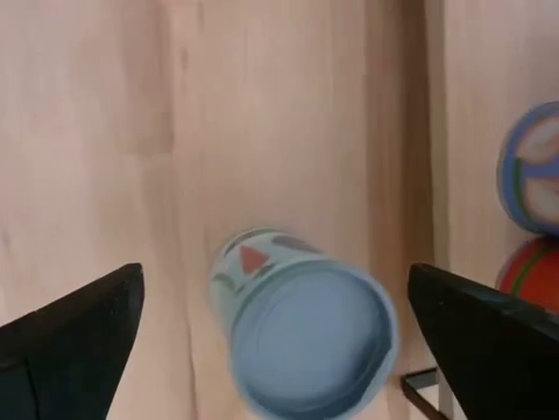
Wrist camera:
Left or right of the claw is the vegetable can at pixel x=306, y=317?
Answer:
Measured against the claw, the vegetable can at pixel x=306, y=317 lies right.
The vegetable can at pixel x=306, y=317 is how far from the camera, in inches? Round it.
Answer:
The picture puts the vegetable can at pixel x=306, y=317 at a depth of 5 inches.
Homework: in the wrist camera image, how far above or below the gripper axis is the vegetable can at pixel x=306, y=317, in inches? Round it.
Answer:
Measured in the wrist cam image, the vegetable can at pixel x=306, y=317's vertical distance from the end effector's aim line is 1 inch down.
